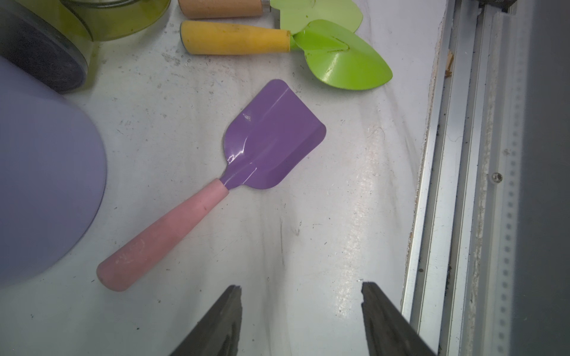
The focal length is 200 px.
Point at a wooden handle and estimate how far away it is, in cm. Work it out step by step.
Location: (206, 37)
Opposite edges: (181, 37), (290, 39)
Size in the image = √((290 − 181)² + (39 − 37)²) = 109 px
True size ≈ 9.7 cm
Distance = focal length × true size ÷ size in the image = 200 × 9.7 ÷ 109 = 17.8 cm
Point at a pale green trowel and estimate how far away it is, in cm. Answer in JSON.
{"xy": [297, 11], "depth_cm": 20.0}
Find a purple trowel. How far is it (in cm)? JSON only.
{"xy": [276, 131], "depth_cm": 18.7}
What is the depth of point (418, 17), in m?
0.23
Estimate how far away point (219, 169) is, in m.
0.18
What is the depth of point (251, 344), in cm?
16.7
